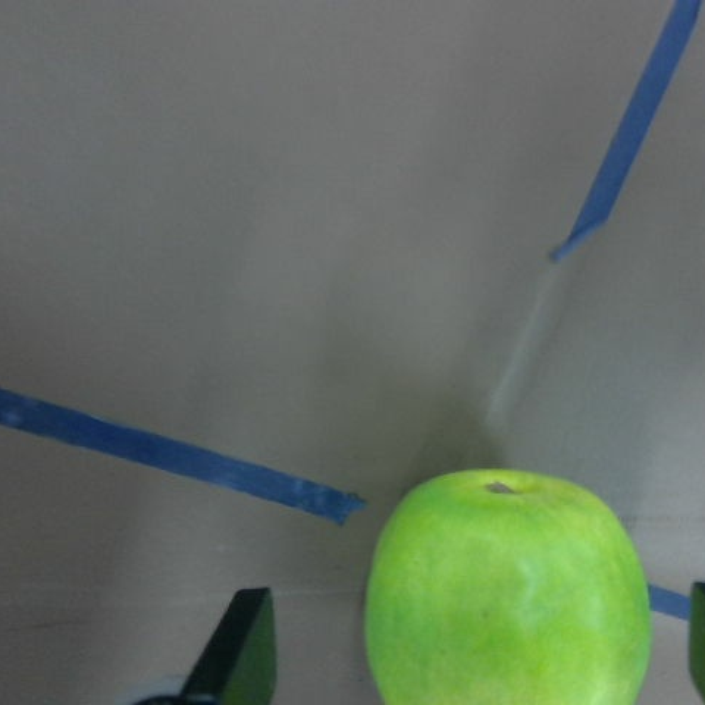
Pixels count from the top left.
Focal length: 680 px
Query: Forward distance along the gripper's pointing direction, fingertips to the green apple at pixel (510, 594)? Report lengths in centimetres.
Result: Only counting the approach direction, the green apple at pixel (510, 594) is forward of the fingertip plane by 1.0 centimetres.
